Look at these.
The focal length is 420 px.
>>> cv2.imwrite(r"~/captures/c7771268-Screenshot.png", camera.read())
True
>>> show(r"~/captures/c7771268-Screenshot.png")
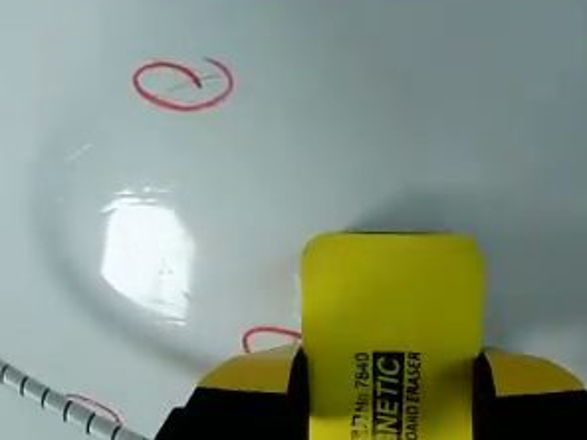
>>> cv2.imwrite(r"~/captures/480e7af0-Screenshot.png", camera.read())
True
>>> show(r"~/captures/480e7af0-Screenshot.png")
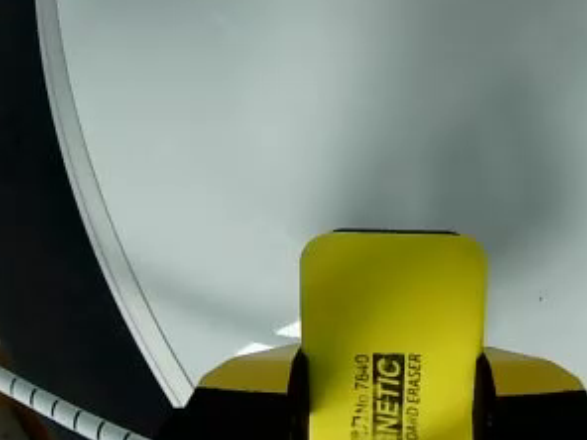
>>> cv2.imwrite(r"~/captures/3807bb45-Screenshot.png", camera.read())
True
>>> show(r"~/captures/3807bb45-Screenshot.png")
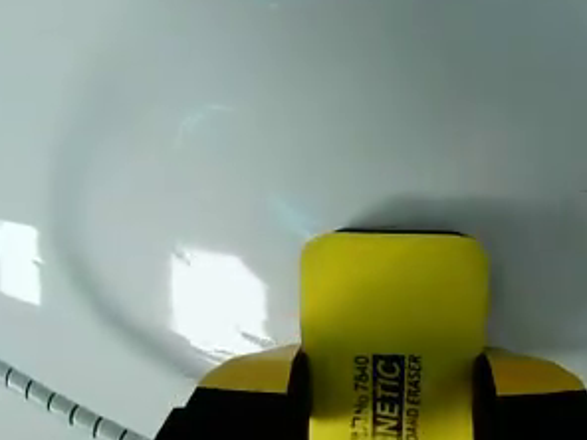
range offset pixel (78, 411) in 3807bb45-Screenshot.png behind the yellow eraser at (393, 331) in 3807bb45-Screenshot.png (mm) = 75
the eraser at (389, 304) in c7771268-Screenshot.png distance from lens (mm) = 97
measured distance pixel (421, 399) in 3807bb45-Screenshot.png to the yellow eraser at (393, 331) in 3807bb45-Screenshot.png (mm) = 19
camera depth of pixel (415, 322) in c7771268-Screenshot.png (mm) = 95
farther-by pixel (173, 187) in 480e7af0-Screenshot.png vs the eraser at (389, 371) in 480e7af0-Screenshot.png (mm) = 88
